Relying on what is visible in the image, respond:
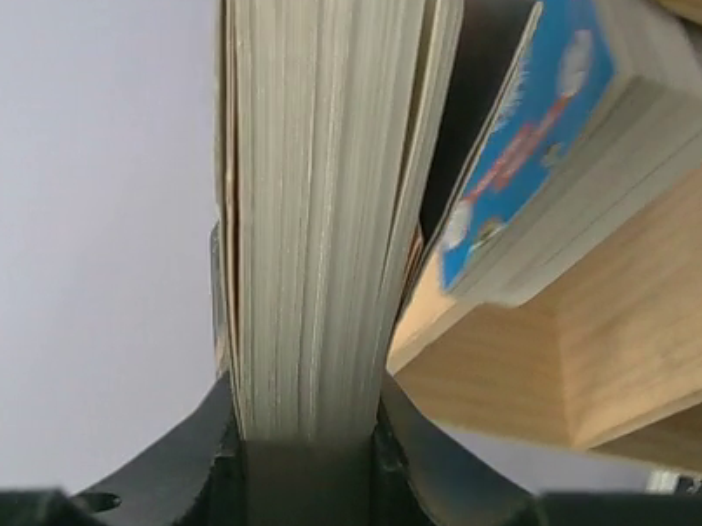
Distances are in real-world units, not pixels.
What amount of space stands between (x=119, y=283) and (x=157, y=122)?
0.160 metres

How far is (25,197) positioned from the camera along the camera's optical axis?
63.1cm

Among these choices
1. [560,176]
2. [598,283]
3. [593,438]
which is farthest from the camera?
[598,283]

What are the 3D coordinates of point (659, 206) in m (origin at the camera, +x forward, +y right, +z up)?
(0.572, 0.252, 0.046)

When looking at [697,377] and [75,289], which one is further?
[75,289]

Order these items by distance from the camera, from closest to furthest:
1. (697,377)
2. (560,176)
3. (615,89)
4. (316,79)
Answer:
(316,79)
(615,89)
(560,176)
(697,377)

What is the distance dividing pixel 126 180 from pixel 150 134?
0.050 m

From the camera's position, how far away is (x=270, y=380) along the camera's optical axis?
9.8 centimetres

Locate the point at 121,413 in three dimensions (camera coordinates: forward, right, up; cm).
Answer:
(66.0, -22.8, -14.9)

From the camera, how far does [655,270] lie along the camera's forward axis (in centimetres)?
55.6

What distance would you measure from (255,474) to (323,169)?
1.86 inches

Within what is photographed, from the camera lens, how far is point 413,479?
84 millimetres

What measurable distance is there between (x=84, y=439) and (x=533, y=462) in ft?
1.624

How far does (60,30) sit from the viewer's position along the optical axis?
2.087ft

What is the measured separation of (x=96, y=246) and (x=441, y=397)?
1.165 feet

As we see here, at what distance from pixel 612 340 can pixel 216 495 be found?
0.555 metres

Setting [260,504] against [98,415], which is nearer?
[260,504]

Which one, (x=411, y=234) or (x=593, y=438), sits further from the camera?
(x=593, y=438)

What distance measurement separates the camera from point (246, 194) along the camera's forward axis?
0.087 m

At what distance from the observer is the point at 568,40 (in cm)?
23.8

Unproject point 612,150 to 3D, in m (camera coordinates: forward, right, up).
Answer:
(0.240, 0.089, 0.038)

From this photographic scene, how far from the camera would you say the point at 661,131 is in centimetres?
23.3

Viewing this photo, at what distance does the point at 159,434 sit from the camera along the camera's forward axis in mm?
669
